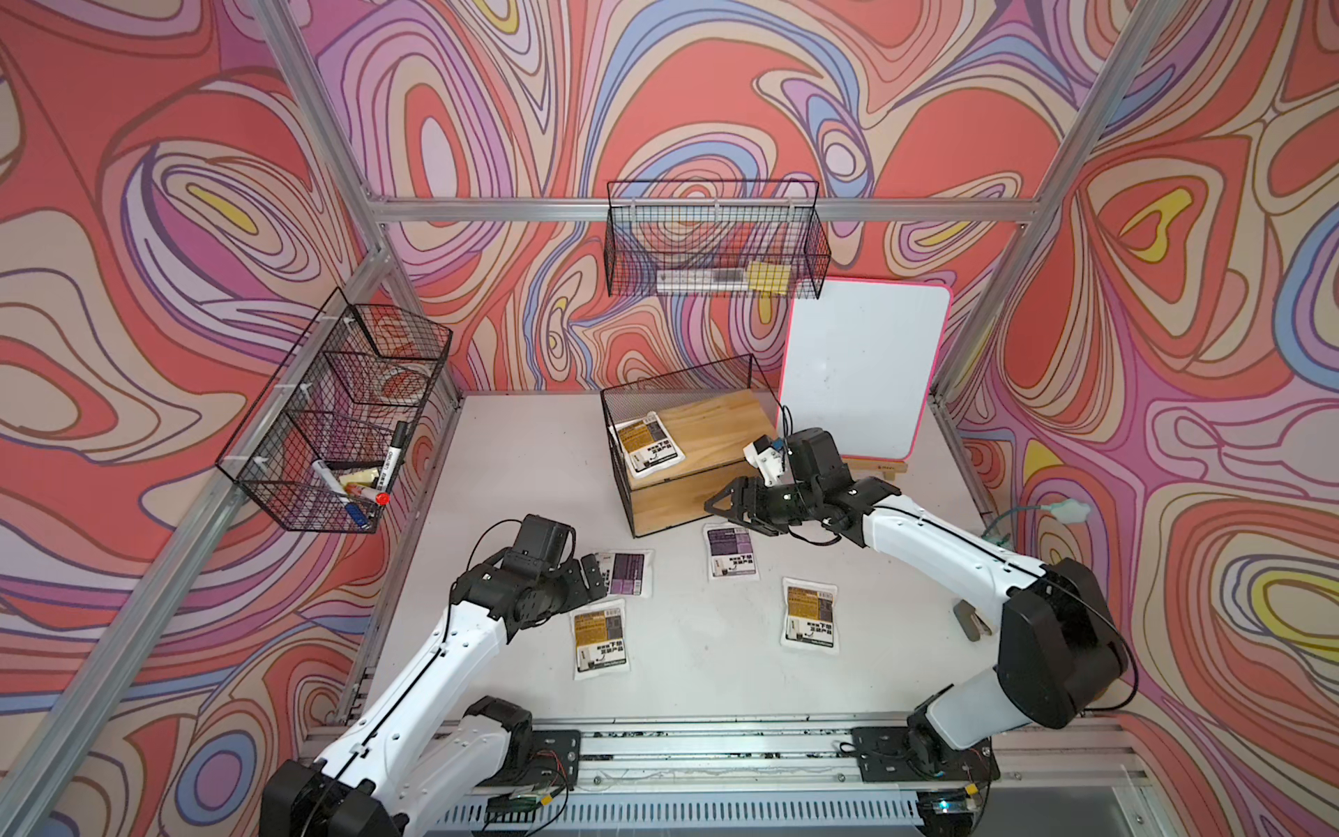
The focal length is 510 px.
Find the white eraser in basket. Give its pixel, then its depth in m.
(717, 278), 0.841 m
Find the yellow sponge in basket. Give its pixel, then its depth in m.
(780, 276), 0.926 m
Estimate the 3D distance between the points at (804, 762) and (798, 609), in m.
0.222
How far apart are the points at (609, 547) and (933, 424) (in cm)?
78.9
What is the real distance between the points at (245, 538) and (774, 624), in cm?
78.6
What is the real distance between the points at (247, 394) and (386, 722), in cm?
48.5
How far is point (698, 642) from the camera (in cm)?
86.5
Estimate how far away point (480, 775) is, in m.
0.595
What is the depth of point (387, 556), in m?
0.995
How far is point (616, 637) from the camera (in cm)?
85.3
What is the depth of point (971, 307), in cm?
109.3
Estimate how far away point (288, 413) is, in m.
0.682
